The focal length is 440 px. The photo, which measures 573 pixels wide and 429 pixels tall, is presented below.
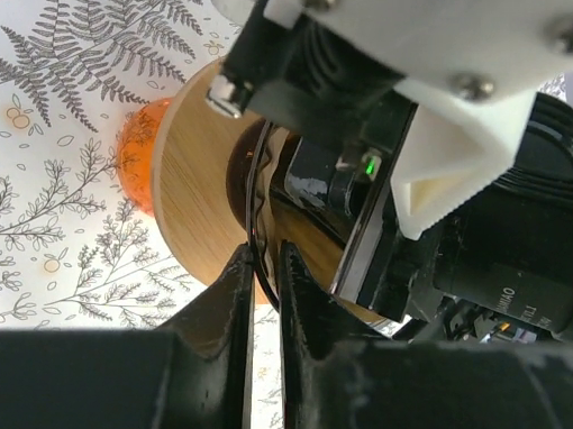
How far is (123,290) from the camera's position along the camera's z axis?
31.4 centimetres

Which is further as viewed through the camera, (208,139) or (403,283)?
(208,139)

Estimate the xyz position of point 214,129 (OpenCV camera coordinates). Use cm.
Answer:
(-3.0, -3.5, 17.8)

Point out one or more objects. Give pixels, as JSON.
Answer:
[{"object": "small green light", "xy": [369, 165]}]

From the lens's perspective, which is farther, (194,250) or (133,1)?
(133,1)

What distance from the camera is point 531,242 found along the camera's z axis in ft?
0.35

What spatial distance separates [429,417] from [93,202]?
297 mm

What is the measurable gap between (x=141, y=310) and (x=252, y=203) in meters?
0.22

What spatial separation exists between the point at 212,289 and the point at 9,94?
230 millimetres

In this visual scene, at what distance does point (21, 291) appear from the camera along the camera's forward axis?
277 millimetres

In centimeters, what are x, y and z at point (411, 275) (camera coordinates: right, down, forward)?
(2.7, 1.3, 9.8)

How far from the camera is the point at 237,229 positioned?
0.19m

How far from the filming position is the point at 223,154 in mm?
182

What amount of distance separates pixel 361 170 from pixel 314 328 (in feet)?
0.12

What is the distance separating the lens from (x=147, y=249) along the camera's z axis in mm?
319

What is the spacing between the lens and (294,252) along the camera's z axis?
13.2 centimetres

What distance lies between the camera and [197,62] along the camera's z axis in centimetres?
31.5

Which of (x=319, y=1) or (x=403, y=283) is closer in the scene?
(x=319, y=1)
